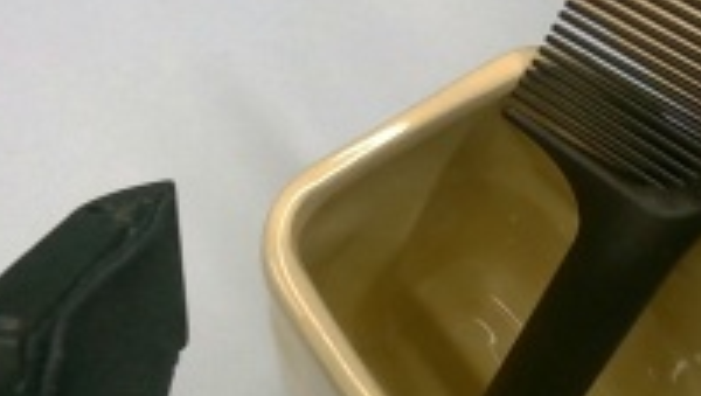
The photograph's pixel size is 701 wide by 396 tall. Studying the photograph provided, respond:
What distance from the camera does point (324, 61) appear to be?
0.289 m

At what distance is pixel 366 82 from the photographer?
0.284 metres

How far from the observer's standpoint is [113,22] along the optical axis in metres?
0.296

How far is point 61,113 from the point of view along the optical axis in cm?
27.5

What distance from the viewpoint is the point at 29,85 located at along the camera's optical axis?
0.922 ft

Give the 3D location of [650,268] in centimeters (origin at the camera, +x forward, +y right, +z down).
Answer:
(13.2, 5.3, 1.2)

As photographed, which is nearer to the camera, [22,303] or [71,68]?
[22,303]

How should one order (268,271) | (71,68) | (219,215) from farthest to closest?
(71,68), (219,215), (268,271)

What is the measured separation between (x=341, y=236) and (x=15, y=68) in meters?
0.183

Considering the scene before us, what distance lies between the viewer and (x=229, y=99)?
28.0cm

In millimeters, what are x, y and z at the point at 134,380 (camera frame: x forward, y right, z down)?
(81, -22, 19)

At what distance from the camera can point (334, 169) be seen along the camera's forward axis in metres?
0.138

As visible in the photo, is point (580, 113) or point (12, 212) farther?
point (12, 212)

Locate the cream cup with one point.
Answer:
(369,285)

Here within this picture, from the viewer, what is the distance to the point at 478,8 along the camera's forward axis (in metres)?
0.303

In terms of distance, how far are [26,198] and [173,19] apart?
3.44 inches
